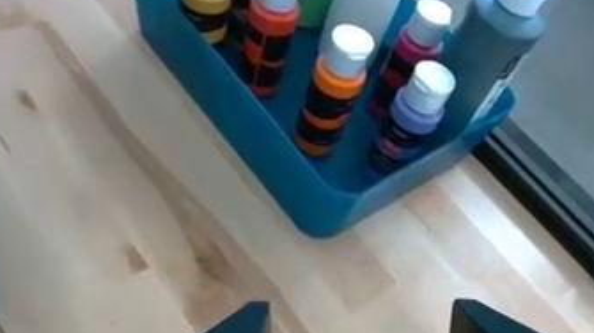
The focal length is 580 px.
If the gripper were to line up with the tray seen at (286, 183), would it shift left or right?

Left for the tray seen at (286, 183).

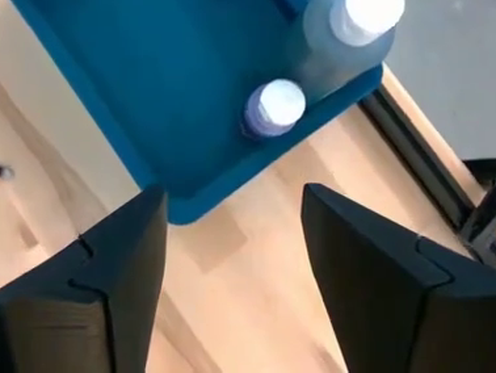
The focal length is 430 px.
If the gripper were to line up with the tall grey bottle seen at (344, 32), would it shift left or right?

Right for the tall grey bottle seen at (344, 32).

